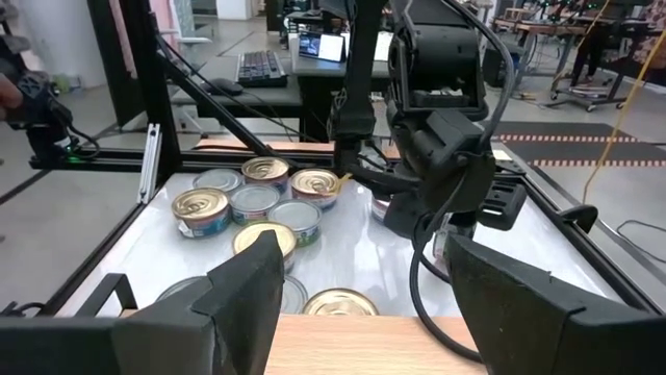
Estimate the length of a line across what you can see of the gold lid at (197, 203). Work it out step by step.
True size: about 8.4 cm
Endpoints: (171, 207), (227, 199)
Size in the image = sqrt((227 - 171)^2 + (207 - 199)^2) = 57 px
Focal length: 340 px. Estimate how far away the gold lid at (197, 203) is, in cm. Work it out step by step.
Depth = focal length * true size / size in the image = 340 * 8.4 / 57 = 50.1 cm
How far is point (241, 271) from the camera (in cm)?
7.9
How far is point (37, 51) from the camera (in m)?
3.347
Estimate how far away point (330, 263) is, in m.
0.501
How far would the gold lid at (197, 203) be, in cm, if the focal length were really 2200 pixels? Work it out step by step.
Depth = focal length * true size / size in the image = 2200 * 8.4 / 57 = 324.2 cm
